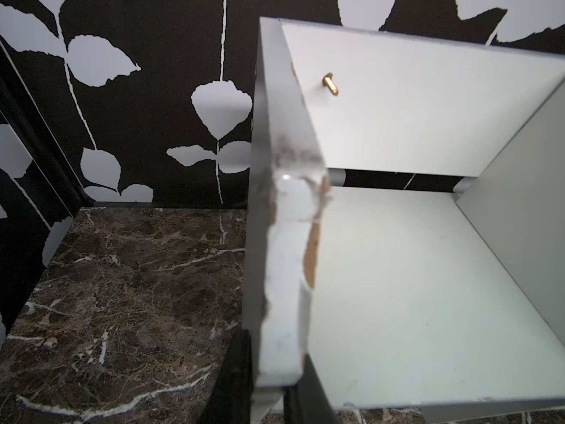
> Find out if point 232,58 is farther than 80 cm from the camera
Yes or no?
no
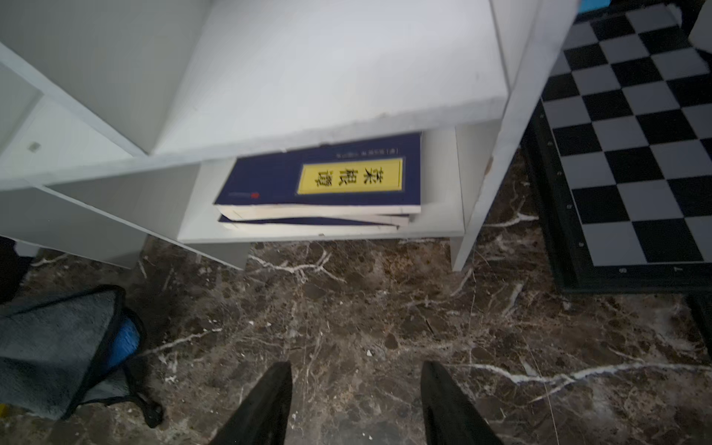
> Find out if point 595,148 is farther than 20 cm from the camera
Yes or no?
yes
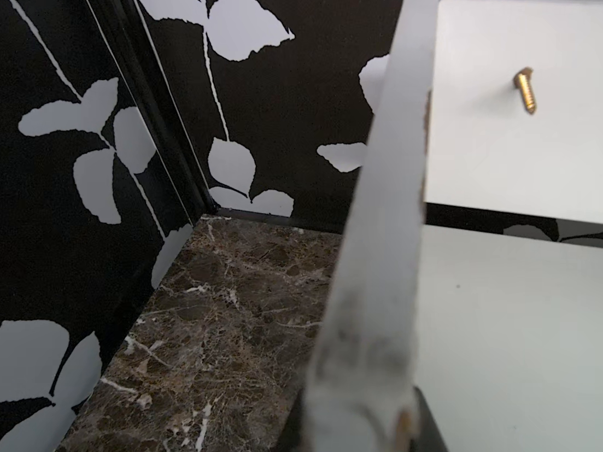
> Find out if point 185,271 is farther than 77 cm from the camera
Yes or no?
no
